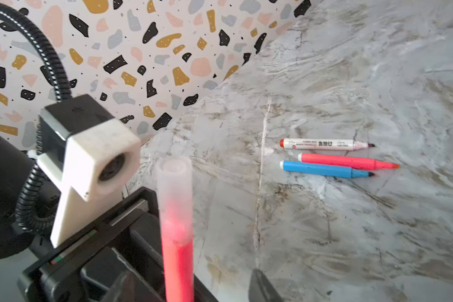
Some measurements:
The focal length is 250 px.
1. From the camera's point of view, which way should the gripper move to get away from the white pen located at column 292, row 143, left or right?
A. right B. left
B
2. If the gripper's shell got scuffed by the white pen located at column 292, row 143, which side, right or left in the camera's view, would the scuff least likely be on?
A. right B. left
B
